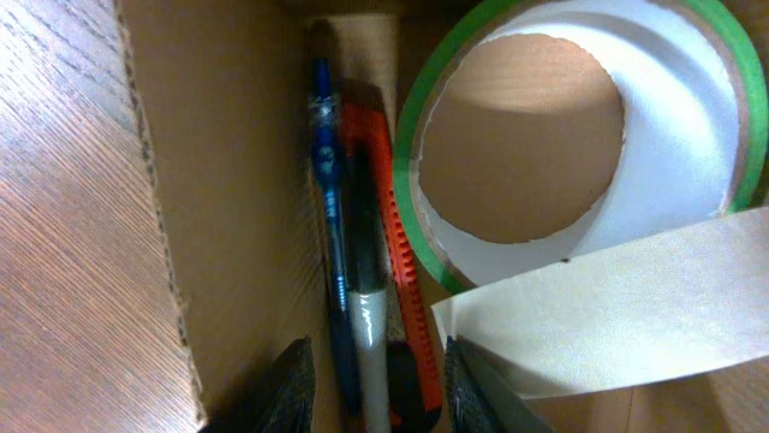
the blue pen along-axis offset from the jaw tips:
6cm
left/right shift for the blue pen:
Left: 2cm
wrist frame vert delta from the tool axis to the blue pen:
Up: 3cm
